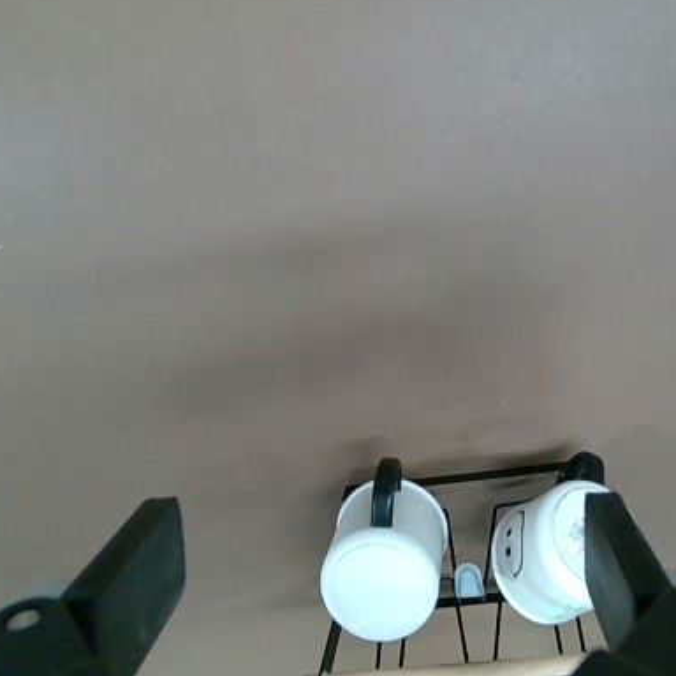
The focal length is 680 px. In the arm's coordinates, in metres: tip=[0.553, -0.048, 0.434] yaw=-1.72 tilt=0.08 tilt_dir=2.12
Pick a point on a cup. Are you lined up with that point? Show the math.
Cup: pixel (381, 573)
Spot straight below the gripper: (442, 244)
Gap right in the picture ≈ -0.041 m
Gap up in the picture ≈ -0.219 m
Picture right, in the arm's axes = (cos(yaw), sin(yaw)) = (cos(-1.72), sin(-1.72)) = (-0.149, -0.989)
Picture up, in the arm's axes = (-sin(yaw), cos(yaw)) = (0.989, -0.149)
Move = gap right * picture right + gap up * picture up = -0.041 * (-0.149, -0.989) + (-0.219) * (0.989, -0.149) = (-0.210, 0.073) m
New position = tip + move = (0.553, -0.048) + (-0.210, 0.073) = (0.343, 0.025) m
Distance to move = sqrt((-0.210)^2 + 0.073^2) = 0.222 m
Lined up (within 0.02 m)? 0.222 >= 0.02, so no
